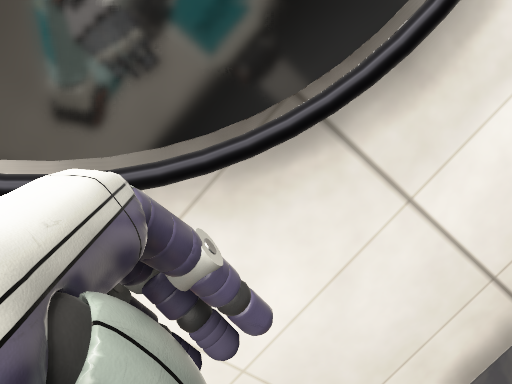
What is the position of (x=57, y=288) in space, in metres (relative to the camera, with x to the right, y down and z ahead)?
(-0.033, 0.016, 0.081)

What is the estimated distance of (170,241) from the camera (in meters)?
0.145

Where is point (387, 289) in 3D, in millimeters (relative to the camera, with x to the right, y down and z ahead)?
(180, 134, 663)

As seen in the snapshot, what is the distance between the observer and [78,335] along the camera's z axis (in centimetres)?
7.7

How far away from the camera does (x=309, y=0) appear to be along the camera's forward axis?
40.6 cm

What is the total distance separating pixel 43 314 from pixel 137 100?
35.2 cm

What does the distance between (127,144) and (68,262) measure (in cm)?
34.6

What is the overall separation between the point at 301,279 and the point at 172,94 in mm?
312

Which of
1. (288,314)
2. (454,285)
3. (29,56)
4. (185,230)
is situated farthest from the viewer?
(454,285)

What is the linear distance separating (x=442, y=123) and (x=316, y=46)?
0.227m

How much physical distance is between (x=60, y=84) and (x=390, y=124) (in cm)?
35.2

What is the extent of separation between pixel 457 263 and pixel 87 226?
0.666 m

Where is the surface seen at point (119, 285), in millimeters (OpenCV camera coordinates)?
(-50, 34, 177)

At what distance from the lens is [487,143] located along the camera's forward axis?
60.0 cm

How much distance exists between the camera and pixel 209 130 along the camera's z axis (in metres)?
0.432

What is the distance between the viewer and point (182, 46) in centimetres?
39.5

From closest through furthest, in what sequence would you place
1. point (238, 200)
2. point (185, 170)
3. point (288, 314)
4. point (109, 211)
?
point (109, 211) → point (185, 170) → point (238, 200) → point (288, 314)

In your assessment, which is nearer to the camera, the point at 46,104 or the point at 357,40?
the point at 46,104

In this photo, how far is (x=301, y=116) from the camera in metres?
0.428

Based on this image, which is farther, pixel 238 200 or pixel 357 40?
pixel 238 200

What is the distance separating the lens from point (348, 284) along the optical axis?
0.641m

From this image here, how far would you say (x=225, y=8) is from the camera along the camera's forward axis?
39.1 cm
